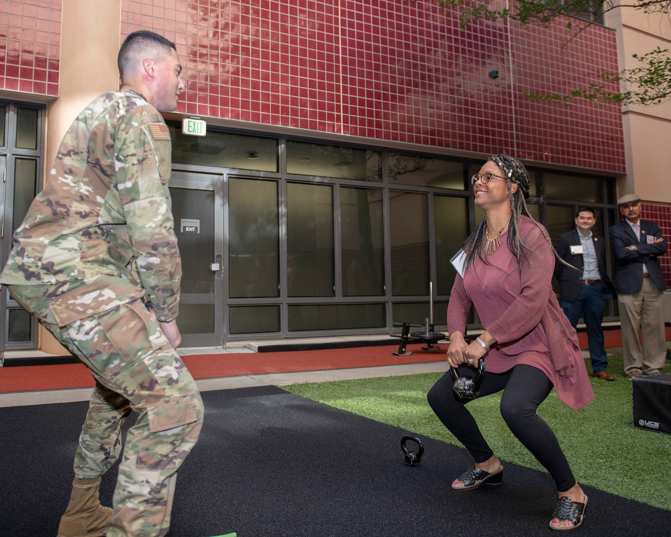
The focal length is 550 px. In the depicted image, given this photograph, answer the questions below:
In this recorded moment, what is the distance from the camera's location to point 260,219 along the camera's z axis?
8711mm

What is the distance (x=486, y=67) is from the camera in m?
10.3

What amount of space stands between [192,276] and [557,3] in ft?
20.9

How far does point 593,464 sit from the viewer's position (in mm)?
2977

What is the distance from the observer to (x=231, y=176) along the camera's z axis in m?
8.52

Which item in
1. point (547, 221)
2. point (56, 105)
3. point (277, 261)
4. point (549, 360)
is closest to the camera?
point (549, 360)

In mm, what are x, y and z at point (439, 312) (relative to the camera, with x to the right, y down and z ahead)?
(1935, 820, 10242)

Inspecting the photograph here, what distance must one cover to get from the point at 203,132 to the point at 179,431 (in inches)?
277

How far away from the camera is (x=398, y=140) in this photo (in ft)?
30.8

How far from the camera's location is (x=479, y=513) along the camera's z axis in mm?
2330

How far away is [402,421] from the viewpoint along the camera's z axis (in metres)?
4.00

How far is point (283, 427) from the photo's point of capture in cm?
382

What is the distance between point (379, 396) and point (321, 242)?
4587 mm

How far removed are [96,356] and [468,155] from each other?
9793mm

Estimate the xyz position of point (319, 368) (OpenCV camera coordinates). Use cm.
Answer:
(-19, 120, 662)

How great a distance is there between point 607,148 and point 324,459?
11.2m

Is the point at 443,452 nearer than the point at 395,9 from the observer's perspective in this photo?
Yes

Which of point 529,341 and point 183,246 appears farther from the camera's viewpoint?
point 183,246

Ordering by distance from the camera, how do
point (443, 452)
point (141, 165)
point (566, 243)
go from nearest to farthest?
point (141, 165) < point (443, 452) < point (566, 243)

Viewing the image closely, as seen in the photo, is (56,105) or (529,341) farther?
(56,105)

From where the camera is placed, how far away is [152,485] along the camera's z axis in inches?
59.1

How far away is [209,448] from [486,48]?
375 inches

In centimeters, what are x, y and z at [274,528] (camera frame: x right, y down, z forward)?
(-24, 102, 216)
